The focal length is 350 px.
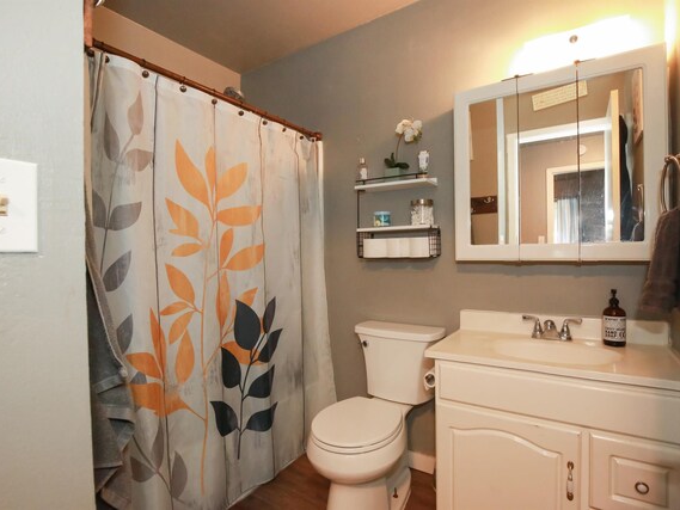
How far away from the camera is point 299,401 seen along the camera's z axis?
2019 mm

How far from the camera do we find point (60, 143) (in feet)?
1.72

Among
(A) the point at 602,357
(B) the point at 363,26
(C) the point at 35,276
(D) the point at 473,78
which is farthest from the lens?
(B) the point at 363,26

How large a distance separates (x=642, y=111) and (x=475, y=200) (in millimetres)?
681

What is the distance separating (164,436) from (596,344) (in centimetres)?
174

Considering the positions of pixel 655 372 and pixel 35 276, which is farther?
pixel 655 372

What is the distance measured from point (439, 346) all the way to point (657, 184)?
3.31 ft

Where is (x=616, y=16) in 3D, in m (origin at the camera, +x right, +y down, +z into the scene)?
(1.11, -0.96, 1.36)

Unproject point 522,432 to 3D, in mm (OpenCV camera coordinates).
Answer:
(621, 602, 1165)

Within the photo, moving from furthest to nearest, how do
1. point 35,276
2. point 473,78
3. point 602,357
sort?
point 473,78 → point 602,357 → point 35,276

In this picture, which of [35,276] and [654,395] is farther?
[654,395]

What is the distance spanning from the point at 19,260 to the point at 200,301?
1.08 meters

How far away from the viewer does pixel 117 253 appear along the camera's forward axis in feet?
4.25

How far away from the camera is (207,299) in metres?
1.57

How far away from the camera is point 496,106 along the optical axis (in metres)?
1.59

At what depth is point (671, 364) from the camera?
1.09m

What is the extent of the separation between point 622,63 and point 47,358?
1912 millimetres

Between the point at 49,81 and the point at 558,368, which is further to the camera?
the point at 558,368

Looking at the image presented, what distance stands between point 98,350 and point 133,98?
0.90 m

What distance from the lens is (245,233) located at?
5.68 feet

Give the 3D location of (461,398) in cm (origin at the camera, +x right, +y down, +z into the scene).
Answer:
(45, 53, 128)

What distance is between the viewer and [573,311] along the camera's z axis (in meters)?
1.45

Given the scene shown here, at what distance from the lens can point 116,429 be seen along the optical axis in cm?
108
